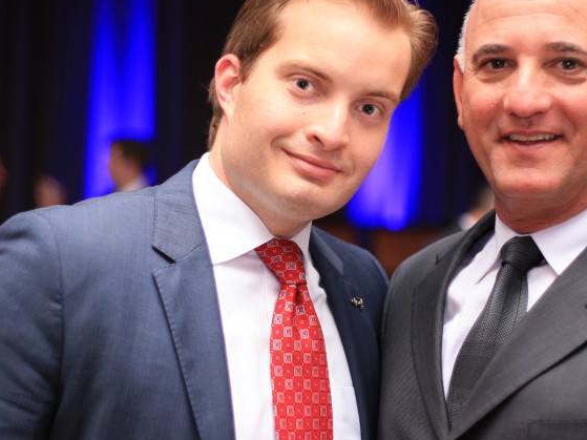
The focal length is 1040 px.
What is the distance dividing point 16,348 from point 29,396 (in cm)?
7

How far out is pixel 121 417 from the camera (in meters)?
1.49

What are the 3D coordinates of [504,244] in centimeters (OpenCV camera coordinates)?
(36, 4, 178)

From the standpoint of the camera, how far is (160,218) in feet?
5.43

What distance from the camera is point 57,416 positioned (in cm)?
150

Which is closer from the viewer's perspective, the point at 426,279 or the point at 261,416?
the point at 261,416

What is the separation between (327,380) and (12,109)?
589cm

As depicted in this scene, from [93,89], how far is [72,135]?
360 mm

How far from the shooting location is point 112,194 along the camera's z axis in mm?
1725

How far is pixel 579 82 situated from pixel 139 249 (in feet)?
2.49

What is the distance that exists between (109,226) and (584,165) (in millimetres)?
767

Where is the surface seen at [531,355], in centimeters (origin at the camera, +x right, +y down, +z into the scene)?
(36, 21, 156)

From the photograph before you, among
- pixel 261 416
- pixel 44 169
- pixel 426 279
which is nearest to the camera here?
pixel 261 416

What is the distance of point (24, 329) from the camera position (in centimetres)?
146

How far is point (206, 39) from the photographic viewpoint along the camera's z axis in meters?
7.58

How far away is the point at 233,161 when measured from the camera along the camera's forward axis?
168 centimetres

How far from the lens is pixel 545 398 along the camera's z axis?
151 centimetres

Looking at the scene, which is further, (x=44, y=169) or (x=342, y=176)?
(x=44, y=169)

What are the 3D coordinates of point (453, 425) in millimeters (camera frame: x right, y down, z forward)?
(249, 321, 1601)

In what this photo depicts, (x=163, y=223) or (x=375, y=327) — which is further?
(x=375, y=327)

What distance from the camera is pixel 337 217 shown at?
780 cm

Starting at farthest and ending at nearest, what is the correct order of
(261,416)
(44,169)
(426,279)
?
(44,169) > (426,279) > (261,416)

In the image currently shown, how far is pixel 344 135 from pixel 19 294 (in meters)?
0.54
